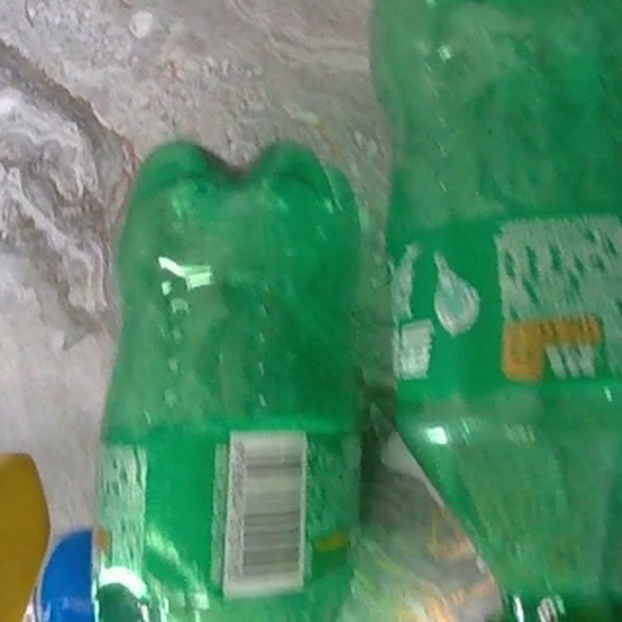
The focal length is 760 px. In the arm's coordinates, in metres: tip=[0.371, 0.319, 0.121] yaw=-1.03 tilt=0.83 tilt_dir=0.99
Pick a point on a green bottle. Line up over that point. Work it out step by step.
Green bottle: at (551, 402)
Going straight down, the gripper lands at: (511, 465)
Error right in the picture ≈ 0.008 m
Error up in the picture ≈ 0.011 m
Picture right, in the arm's axes = (cos(yaw), sin(yaw)) = (cos(-1.03), sin(-1.03)) = (0.515, -0.857)
Picture up, in the arm's axes = (-sin(yaw), cos(yaw)) = (0.857, 0.515)
Move = error right · picture right + error up · picture up = 0.008 · (0.515, -0.857) + 0.011 · (0.857, 0.515) = (0.014, -0.001) m
Target = tip + move = (0.371, 0.319) + (0.014, -0.001) = (0.385, 0.318) m
Length of the move = √(0.014² + (-0.001)²) = 0.014 m
Lined up before the move (within 0.02 m)? 0.014 < 0.02, so yes
